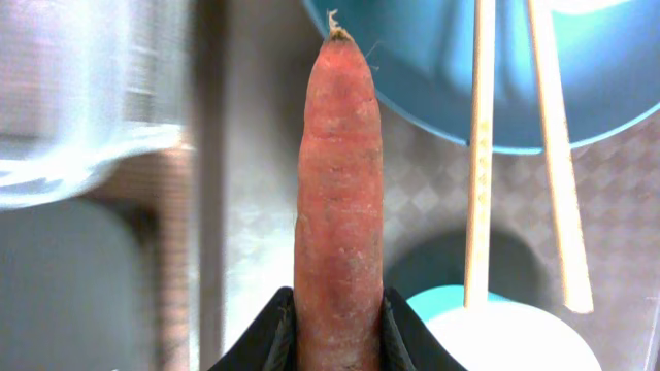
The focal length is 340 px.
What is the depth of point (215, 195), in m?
0.176
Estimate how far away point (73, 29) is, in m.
0.161
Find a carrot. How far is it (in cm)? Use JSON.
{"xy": [337, 269], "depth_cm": 7.7}
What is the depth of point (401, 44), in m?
0.172
